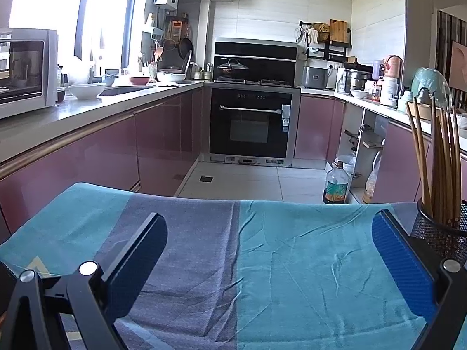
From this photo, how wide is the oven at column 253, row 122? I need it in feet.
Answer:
About 2.7 feet.
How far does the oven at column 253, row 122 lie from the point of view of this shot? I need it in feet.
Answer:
About 7.8 feet.
